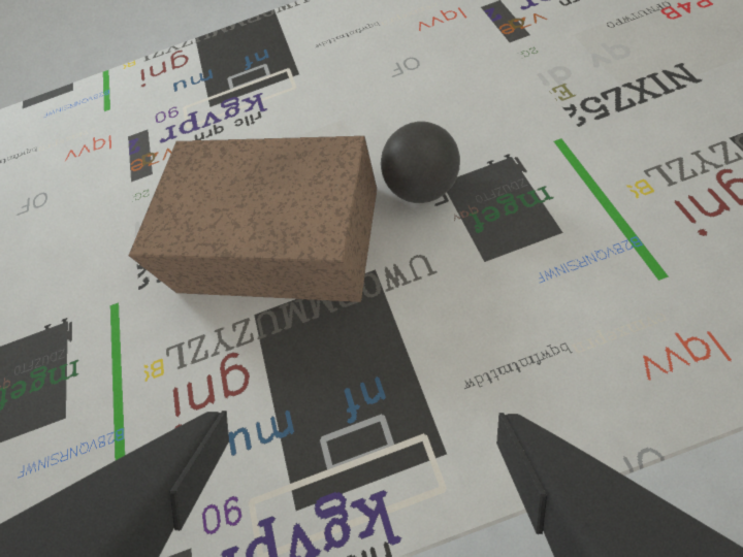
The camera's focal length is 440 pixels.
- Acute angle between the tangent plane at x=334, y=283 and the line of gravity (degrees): 0°
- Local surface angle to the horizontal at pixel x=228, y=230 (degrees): 0°
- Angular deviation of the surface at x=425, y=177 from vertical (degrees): 27°
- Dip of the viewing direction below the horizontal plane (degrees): 61°
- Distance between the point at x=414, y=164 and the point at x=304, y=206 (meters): 0.077 m
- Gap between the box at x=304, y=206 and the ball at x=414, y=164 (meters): 0.007 m
